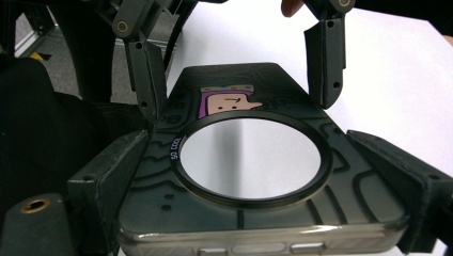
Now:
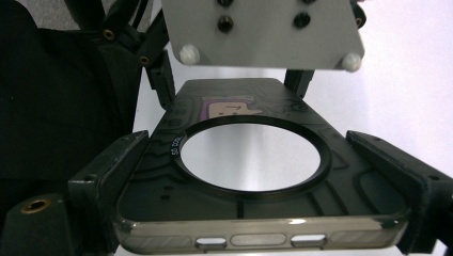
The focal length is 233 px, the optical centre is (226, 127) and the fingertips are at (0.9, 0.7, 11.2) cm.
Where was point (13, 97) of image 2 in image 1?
[4, 133]
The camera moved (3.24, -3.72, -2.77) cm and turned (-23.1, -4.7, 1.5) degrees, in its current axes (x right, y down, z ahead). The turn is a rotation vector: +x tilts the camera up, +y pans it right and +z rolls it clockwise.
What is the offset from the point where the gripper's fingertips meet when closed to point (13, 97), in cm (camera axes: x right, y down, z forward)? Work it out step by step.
In image 1: (4, 133)
Lens distortion: small
Without the rotation = (4, 133) rotated by (23.1, 4.7, -1.5) degrees = (24, 44)
Disparity in y = 44 - 97 = -53 px
Pixels from centre = 44 - 127 = -83 px
Depth = (focal length * move down - pixels from centre * move ahead) / disparity = (233 * (-3.72) - (-83) * (-2.77)) / (-53) = (-866.76 - 229.91) / (-53) = -1096.67 / (-53) = 20.7 cm
Right of the camera: about -19.1 cm
Down from the camera: about -2.7 cm
From the fingertips = (right, down, depth) - fingertips = (-19.1, -2.7, 20.7) - (0.9, 0.7, 11.2) = (-20.0, -3.4, 9.5) cm
Between the fingers? no
